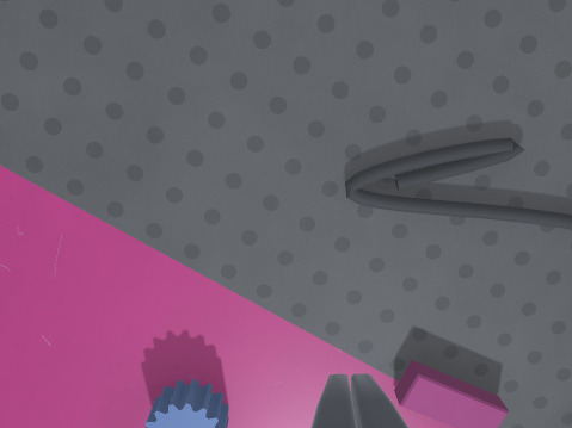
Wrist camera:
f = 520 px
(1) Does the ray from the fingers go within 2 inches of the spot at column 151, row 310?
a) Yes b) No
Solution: b)
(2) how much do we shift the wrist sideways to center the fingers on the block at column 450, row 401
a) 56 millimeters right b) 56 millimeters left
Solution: a)
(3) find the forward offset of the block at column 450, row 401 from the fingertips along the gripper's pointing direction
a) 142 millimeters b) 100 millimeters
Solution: b)
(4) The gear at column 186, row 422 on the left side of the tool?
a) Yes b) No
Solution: a)
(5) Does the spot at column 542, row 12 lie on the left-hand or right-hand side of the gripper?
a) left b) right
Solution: b)
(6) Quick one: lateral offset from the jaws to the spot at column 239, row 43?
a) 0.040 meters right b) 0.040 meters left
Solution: b)
